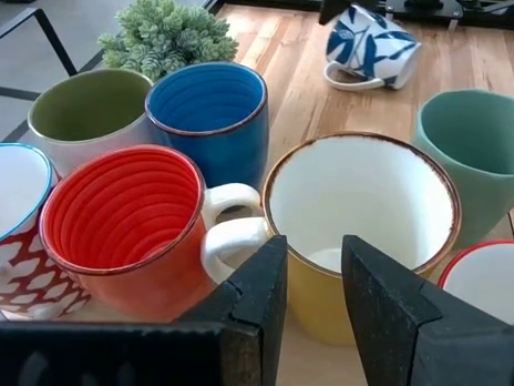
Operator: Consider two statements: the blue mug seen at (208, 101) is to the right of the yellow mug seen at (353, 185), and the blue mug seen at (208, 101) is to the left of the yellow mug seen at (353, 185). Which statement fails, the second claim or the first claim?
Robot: the first claim
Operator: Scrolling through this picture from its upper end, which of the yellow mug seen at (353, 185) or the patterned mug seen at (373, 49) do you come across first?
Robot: the patterned mug
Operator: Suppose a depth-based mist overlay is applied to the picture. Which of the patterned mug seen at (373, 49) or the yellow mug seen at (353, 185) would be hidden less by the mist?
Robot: the yellow mug
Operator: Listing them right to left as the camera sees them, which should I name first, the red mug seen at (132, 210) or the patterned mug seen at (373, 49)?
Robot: the patterned mug
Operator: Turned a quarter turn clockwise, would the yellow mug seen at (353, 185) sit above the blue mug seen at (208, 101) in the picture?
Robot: no
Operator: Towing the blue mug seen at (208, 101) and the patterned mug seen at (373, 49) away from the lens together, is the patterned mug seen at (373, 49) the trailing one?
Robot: no
